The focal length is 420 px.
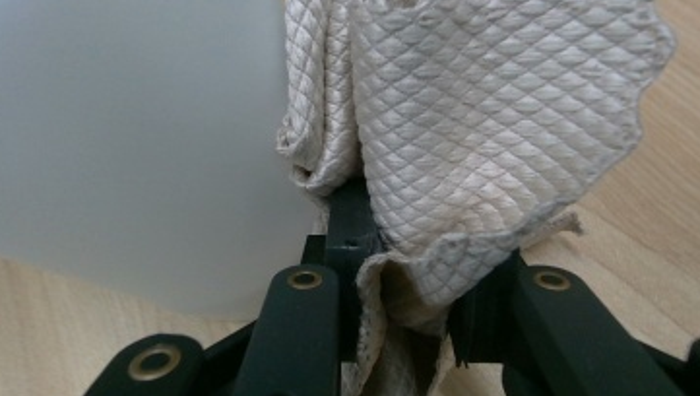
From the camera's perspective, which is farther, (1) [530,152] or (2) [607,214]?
(2) [607,214]

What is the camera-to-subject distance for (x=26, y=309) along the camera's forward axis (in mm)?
168

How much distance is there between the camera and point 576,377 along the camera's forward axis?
49 millimetres

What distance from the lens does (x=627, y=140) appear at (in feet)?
0.18

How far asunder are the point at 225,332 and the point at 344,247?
0.08m

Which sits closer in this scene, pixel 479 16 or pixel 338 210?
pixel 479 16

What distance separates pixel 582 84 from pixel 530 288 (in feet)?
0.11

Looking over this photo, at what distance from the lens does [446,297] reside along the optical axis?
0.07 metres

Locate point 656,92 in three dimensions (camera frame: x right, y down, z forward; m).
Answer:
(0.110, -0.038, 0.145)

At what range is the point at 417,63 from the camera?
5.9 centimetres

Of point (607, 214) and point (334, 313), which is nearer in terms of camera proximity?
point (334, 313)

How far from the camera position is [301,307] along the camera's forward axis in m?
0.06

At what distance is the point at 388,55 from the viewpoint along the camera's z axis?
0.06 metres

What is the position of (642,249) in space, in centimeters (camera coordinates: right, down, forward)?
(9.0, 1.6, 12.6)

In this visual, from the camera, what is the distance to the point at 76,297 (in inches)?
6.50

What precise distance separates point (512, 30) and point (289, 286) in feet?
0.17

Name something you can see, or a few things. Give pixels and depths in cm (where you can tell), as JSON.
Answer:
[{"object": "cloth", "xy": [479, 129], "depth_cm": 6.2}, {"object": "cup", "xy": [109, 99]}]

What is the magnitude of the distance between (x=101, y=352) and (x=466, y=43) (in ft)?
0.53
